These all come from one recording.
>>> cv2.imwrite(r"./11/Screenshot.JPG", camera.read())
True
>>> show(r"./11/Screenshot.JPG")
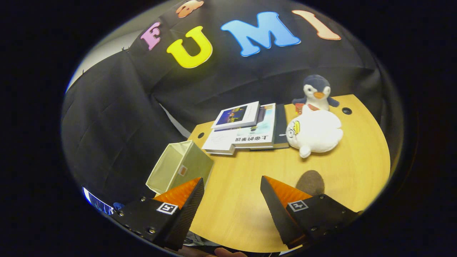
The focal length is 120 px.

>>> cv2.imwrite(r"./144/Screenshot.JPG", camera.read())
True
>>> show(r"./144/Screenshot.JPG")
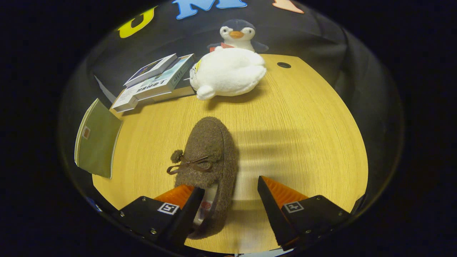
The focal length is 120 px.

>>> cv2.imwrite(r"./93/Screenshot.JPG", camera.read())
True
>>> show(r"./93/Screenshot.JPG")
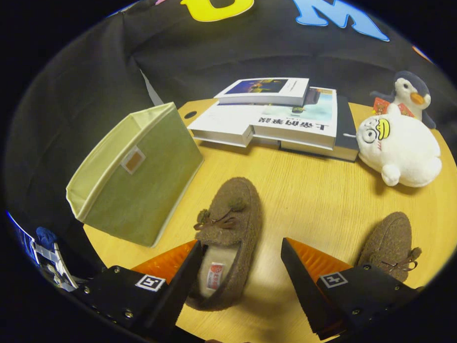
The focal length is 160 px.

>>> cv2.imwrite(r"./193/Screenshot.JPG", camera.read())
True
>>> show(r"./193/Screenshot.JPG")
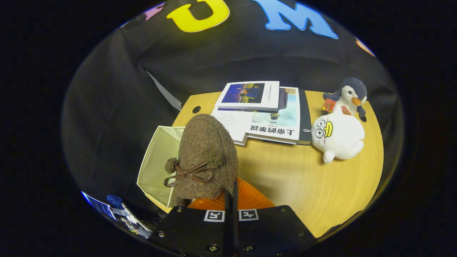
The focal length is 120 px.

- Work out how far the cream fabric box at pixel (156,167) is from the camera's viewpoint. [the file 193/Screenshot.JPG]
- 0.372 m
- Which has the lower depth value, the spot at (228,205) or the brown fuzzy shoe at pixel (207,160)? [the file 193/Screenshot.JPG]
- The spot at (228,205)
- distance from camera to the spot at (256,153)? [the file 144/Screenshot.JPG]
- 0.211 m
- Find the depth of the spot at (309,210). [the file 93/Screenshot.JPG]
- 0.233 m
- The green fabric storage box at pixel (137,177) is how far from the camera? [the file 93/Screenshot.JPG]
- 0.244 m
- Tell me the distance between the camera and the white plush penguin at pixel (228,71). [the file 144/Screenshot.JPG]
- 0.205 m
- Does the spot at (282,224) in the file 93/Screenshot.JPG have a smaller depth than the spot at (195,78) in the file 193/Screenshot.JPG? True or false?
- True
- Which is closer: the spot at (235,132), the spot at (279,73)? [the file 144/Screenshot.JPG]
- The spot at (235,132)
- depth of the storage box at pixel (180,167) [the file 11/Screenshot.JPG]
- 0.364 m
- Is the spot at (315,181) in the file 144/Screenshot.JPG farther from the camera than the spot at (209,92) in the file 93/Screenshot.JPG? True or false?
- False
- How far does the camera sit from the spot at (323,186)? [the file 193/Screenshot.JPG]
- 0.248 m
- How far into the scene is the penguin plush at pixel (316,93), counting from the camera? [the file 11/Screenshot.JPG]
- 0.286 m
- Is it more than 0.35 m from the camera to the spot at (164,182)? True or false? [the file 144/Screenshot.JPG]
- False
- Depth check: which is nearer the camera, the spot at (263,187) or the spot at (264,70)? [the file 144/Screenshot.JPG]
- The spot at (263,187)
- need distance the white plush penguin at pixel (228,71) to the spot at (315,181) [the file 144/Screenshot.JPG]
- 0.302 m
